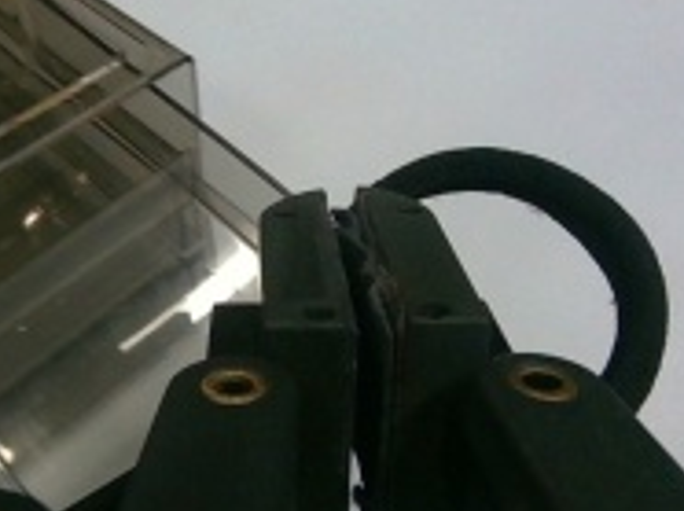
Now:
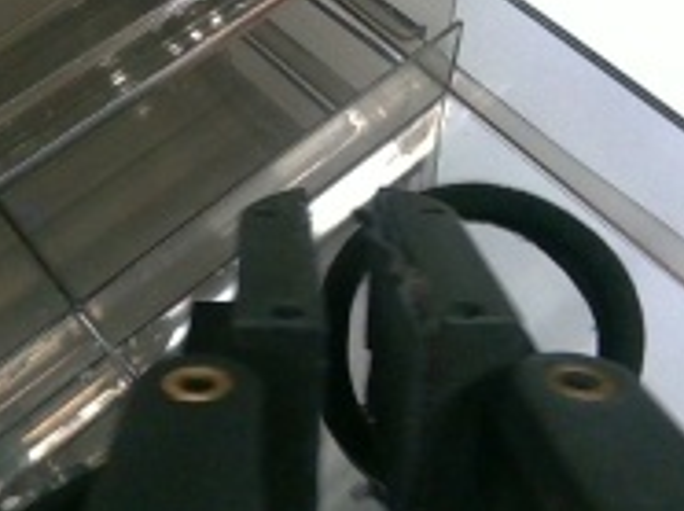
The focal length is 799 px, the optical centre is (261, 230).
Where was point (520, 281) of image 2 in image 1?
hidden
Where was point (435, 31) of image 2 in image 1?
[181, 156]
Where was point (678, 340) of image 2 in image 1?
hidden
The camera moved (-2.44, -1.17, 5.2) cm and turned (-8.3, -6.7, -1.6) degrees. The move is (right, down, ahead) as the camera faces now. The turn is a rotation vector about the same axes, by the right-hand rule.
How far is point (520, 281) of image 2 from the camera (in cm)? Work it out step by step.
Match in image 1: hidden, so can't triangulate
Depth by eye ~ 19.4 cm
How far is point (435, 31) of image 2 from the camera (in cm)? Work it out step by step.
Match in image 1: (181, 156)
Lens distortion: small
Without the rotation = (181, 156) rotated by (8.3, 6.7, 1.6) degrees = (278, 36)
Disparity in x = 278 - 435 = -157 px
Pixels from centre = 278 - 261 = 17 px
Depth = (focal length * move right - pixels from centre * move ahead) / disparity = (799 * (-2.44) - 17 * 5.2) / (-157) = (-1949.56 - 88.4) / (-157) = -2037.96 / (-157) = 13.0 cm
